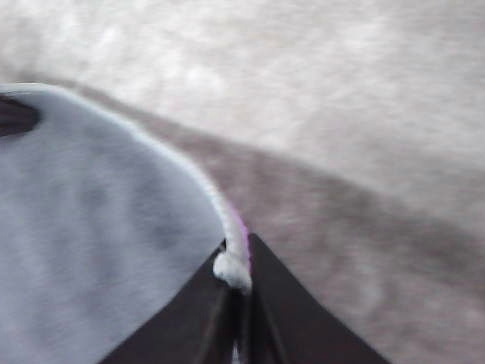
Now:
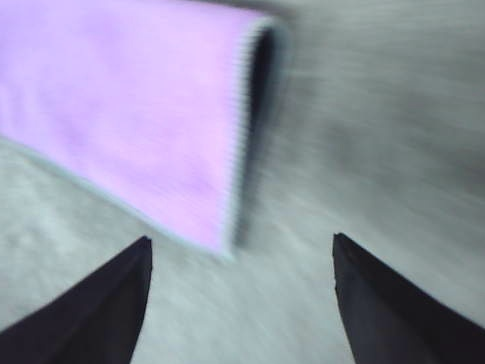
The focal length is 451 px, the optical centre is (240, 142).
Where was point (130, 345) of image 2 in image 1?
on the gripper
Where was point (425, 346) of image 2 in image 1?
on the gripper
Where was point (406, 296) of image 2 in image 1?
on the gripper
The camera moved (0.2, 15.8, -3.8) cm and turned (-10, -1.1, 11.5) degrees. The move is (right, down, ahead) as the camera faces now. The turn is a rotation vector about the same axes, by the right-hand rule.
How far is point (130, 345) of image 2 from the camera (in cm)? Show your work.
Match in image 1: it moves with the camera, so can't triangulate
Depth ≈ 10.5 cm
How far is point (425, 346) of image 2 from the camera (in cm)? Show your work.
Match in image 1: it moves with the camera, so can't triangulate
Depth ≈ 7.3 cm
